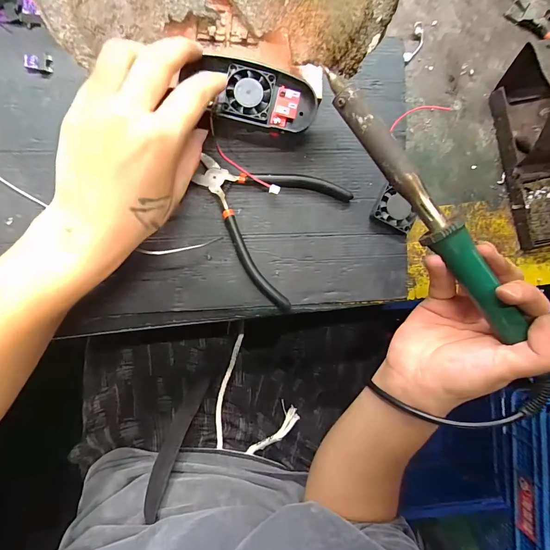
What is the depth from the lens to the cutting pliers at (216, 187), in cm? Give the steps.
Edge pixels: (202, 154), (289, 310)
Real span parallel to the image plane ≈ 16.5 cm
Apparent span = √((289 − 202)² + (310 − 154)²) = 179 px
Focal length ≈ 330 px
Depth = focal length × real span ÷ apparent span = 330 × 16.5 ÷ 179 = 30.4 cm
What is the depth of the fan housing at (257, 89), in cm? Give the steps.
Edge pixels: (178, 74), (314, 116)
Real span parallel to the image plane ≈ 12.2 cm
Apparent span = √((314 − 178)² + (116 − 74)²) = 142 px
Depth = focal length × real span ÷ apparent span = 330 × 12.2 ÷ 142 = 28.4 cm
